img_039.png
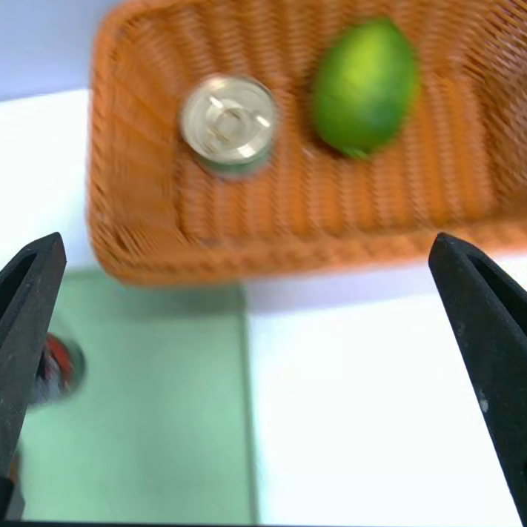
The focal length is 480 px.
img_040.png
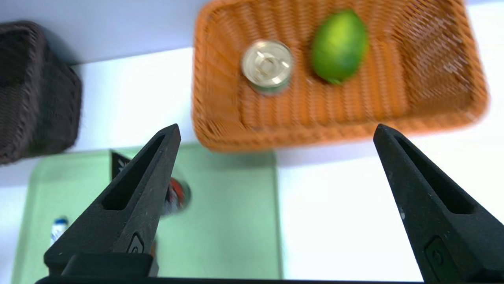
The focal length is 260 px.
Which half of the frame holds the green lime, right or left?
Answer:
right
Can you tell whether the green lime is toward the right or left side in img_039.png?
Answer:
right
